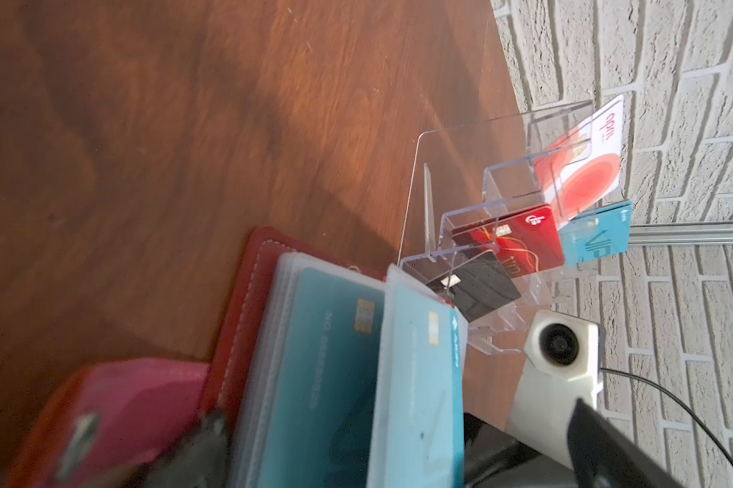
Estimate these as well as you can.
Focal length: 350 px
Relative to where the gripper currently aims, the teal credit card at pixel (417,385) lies 0.6 cm right and 0.5 cm up.
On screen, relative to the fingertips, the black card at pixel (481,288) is higher.
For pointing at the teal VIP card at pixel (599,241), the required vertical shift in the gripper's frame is down.
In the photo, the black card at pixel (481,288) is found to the right of the gripper.
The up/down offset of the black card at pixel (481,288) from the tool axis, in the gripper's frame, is 3.5 cm down.
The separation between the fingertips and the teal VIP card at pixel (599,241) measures 27.1 cm.
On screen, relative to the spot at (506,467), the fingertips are higher.
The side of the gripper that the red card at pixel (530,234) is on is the right.
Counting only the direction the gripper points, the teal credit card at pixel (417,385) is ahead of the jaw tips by 0.8 cm.
